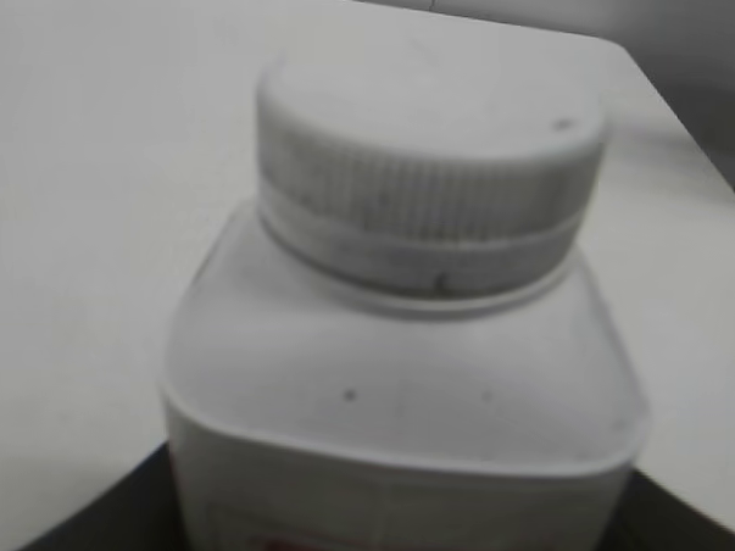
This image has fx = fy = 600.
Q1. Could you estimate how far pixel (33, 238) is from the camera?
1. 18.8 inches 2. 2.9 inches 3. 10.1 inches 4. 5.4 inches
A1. 3.

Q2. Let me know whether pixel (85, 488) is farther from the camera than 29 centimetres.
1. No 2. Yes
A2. 1.

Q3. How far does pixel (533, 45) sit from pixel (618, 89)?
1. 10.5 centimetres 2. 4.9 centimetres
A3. 1.

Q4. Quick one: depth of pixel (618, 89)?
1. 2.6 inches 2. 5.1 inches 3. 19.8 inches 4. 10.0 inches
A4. 3.

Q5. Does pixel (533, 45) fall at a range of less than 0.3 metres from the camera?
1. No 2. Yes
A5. 1.

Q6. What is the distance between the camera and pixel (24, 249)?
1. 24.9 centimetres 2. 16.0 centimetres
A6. 1.

